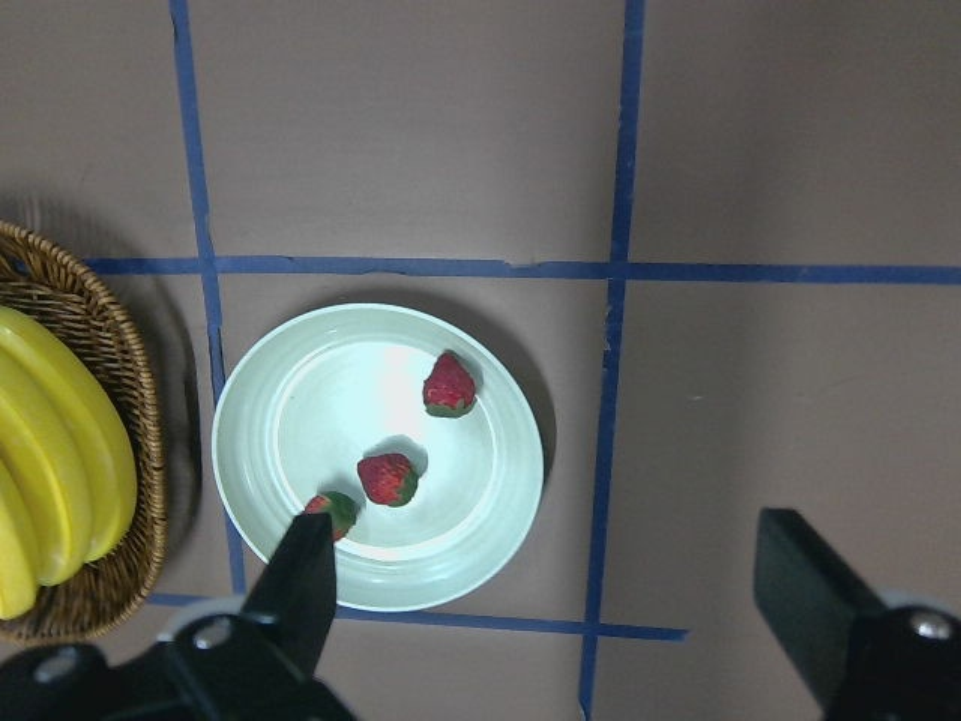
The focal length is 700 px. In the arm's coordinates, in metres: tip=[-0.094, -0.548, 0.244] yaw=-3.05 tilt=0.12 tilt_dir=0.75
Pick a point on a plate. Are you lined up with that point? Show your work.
Plate: at (322, 397)
Spot straight below the gripper: (562, 306)
Gap right in the image ≈ -0.141 m
Gap up in the image ≈ -0.053 m
Image right, in the arm's axes = (cos(yaw), sin(yaw)) = (cos(-3.05), sin(-3.05)) = (-0.996, -0.091)
Image up, in the arm's axes = (-sin(yaw), cos(yaw)) = (0.091, -0.996)
Move = gap right · image right + gap up · image up = -0.141 · (-0.996, -0.091) + (-0.053) · (0.091, -0.996) = (0.136, 0.066) m
New position = tip + move = (-0.094, -0.548) + (0.136, 0.066) = (0.042, -0.482) m
Distance to move = √(0.136² + 0.066²) = 0.151 m
Lined up (within 0.02 m)? 0.151 ≥ 0.02, so no
